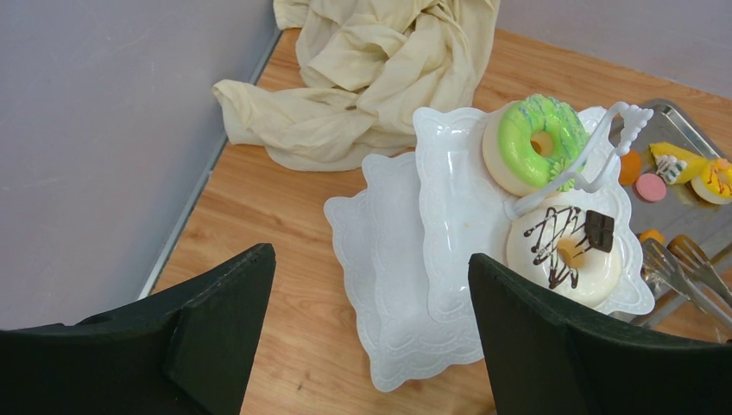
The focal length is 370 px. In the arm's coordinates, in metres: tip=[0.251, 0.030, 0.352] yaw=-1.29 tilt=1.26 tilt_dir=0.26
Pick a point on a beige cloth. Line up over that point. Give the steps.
Beige cloth: pixel (392, 54)
Going straight down, the gripper lands at: (352, 328)
Error right in the picture ≈ 0.037 m
Error up in the picture ≈ 0.341 m
Picture right, in the arm's axes = (cos(yaw), sin(yaw)) = (cos(-1.29), sin(-1.29)) = (0.277, -0.961)
Picture up, in the arm's axes = (-sin(yaw), cos(yaw)) = (0.961, 0.277)
Move = error right * picture right + error up * picture up = 0.037 * (0.277, -0.961) + 0.341 * (0.961, 0.277) = (0.338, 0.059) m
Target = tip + move = (0.251, 0.030) + (0.338, 0.059) = (0.589, 0.089) m
Distance to move = sqrt(0.338^2 + 0.059^2) = 0.343 m
Lined up before the move (within 0.02 m)? 0.343 >= 0.02, so no
